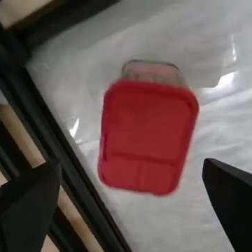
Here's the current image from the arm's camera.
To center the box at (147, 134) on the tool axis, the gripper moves 0.8cm to the right and 1.2cm up.
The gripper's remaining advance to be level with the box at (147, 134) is 1.3cm.
